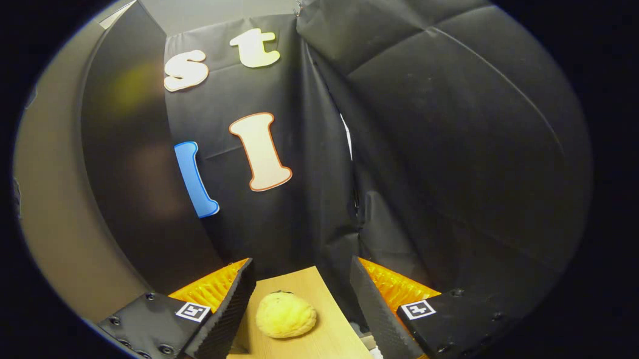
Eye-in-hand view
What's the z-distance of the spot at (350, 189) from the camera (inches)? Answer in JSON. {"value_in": 29.9}
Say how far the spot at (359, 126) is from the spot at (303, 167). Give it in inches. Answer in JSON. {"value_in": 10.6}
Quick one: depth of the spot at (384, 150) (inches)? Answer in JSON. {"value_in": 20.8}
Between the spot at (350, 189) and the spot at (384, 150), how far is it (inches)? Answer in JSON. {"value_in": 10.9}
